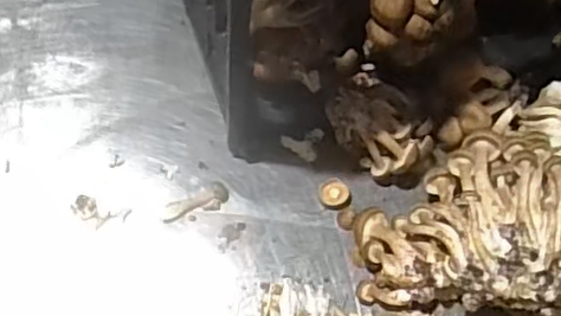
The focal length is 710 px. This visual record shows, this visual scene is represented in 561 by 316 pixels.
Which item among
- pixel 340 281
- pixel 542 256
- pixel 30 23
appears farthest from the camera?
pixel 30 23

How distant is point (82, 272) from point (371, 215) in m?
0.266

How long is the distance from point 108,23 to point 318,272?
341 millimetres

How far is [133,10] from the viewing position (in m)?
0.749

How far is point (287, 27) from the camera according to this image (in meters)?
0.634

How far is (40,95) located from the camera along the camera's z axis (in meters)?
0.705

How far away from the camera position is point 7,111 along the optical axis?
0.696 meters

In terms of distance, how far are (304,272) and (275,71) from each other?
0.186 metres

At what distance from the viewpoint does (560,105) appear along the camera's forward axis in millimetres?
664

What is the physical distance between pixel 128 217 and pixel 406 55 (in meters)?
0.304

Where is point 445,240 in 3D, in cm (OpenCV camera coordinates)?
(13.6, 6.9, 59.1)

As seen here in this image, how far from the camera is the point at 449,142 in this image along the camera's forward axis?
673mm

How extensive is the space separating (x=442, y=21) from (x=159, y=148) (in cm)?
28.4

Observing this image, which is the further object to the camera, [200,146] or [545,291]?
[200,146]

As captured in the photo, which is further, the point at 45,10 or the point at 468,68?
the point at 45,10

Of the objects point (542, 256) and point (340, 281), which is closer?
point (542, 256)

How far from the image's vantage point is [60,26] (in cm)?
73.8

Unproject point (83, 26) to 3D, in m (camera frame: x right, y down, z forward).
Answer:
(-0.207, -0.137, 0.739)

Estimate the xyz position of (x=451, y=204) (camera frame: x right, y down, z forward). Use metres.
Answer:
(0.142, 0.039, 0.599)

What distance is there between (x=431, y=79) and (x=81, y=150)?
0.338 metres

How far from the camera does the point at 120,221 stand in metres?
0.645

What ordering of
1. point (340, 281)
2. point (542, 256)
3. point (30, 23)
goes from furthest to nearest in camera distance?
point (30, 23)
point (340, 281)
point (542, 256)

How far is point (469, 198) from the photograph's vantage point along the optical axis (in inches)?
23.11
